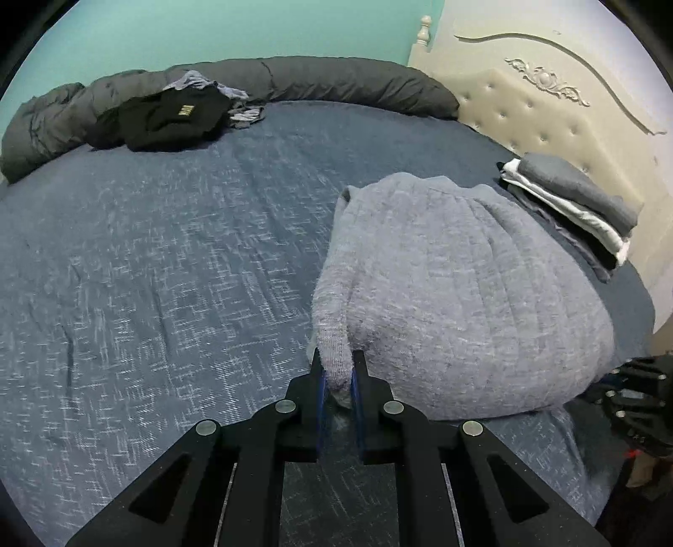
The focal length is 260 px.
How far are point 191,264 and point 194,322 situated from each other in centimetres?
5.8

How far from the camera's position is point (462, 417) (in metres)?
0.13

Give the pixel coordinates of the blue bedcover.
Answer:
[168, 294]

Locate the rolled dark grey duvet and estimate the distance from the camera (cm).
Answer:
(336,80), 64.0 cm

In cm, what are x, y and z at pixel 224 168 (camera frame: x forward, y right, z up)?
(31.3, -15.9, 16.6)

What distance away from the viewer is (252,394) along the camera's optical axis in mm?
149

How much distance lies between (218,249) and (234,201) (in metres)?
0.08

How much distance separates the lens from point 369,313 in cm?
12.0

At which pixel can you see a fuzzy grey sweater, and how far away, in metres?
[462,294], 0.142 metres

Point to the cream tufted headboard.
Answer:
[547, 105]

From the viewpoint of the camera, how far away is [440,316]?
0.13 m

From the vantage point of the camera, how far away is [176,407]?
5.07 inches

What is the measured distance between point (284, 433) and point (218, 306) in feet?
0.45

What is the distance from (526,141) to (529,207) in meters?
0.47

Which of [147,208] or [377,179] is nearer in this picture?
[147,208]

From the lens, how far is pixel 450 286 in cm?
14.4

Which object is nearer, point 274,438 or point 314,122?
point 274,438

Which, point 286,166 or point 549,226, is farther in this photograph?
point 549,226

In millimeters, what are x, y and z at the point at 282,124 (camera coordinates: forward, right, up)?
(502, -127, 374)

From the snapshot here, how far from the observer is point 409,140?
576 millimetres

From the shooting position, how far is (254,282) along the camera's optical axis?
0.659ft
